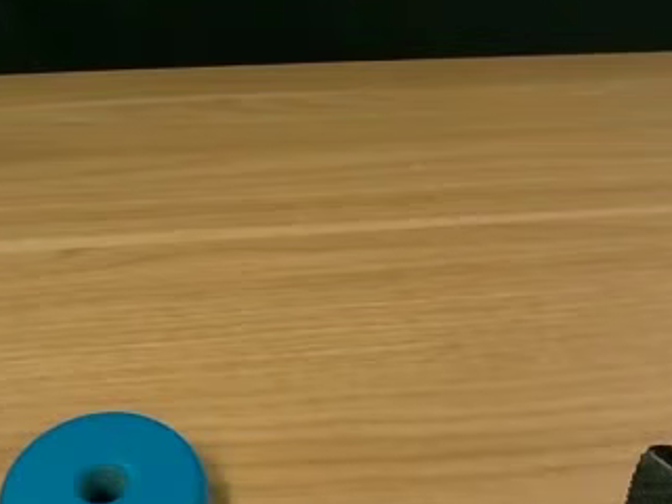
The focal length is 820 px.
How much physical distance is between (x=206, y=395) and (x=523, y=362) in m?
0.132

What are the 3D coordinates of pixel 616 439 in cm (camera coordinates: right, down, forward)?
(10.3, 6.9, 32.3)

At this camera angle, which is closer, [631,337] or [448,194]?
[631,337]

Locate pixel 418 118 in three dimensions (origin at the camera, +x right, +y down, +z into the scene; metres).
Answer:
(0.054, -0.089, 0.549)

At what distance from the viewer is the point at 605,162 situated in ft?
1.676

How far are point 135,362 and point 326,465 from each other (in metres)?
0.092

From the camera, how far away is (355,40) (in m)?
0.732

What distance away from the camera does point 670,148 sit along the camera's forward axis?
533 millimetres

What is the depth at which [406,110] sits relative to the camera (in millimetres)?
558

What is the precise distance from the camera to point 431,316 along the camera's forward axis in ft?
1.232

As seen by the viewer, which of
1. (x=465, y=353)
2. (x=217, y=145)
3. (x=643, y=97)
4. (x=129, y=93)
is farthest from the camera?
(x=643, y=97)

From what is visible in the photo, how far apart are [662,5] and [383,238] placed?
1.600ft

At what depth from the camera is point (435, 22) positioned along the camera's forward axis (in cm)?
73.6

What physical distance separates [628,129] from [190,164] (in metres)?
0.288

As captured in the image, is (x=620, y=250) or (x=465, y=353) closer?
(x=465, y=353)

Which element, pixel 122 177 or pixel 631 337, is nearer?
pixel 631 337

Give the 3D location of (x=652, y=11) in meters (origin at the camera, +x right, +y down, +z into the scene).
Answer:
(0.286, -0.221, 0.770)

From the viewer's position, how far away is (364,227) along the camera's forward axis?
433 mm

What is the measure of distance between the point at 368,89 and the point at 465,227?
0.185m

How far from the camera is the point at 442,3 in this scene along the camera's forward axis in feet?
2.384

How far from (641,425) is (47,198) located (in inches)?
12.15

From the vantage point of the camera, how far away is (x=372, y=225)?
1.430ft

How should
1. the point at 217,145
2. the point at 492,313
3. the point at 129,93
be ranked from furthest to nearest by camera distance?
the point at 129,93
the point at 217,145
the point at 492,313
